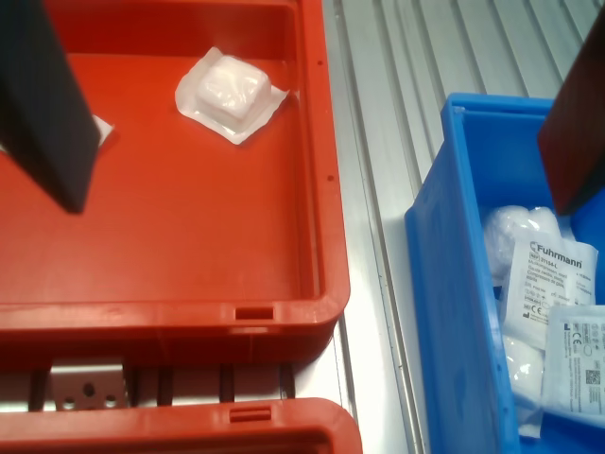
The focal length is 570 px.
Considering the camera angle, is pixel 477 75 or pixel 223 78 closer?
pixel 223 78

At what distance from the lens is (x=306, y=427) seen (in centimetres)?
29.6

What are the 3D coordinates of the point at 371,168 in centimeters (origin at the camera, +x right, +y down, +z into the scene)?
(5.7, -4.4, 48.1)

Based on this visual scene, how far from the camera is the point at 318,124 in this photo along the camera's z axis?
1.302ft

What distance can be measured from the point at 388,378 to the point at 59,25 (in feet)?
1.258

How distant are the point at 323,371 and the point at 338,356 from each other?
0.051 ft

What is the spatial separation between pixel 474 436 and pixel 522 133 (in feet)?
0.634

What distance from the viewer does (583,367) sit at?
356mm

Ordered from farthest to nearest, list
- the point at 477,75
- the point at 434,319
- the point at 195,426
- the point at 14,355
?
the point at 477,75, the point at 434,319, the point at 14,355, the point at 195,426

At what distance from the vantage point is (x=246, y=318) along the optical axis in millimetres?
325

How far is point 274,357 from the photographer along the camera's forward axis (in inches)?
14.89

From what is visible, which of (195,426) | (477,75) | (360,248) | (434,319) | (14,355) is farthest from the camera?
(477,75)

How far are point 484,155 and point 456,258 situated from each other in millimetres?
91

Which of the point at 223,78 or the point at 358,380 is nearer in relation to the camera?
the point at 358,380

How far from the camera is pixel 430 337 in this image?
1.300 feet

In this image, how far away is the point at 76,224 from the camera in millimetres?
425

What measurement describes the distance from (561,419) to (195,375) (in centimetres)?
24.3

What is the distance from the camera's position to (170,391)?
0.378 meters

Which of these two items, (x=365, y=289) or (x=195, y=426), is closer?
(x=195, y=426)

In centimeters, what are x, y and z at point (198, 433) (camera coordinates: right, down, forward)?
(-5.2, 10.6, 28.9)

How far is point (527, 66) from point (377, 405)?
360 mm

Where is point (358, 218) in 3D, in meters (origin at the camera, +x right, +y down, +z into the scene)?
(0.044, -0.002, 0.455)

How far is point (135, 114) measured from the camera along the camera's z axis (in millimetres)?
479
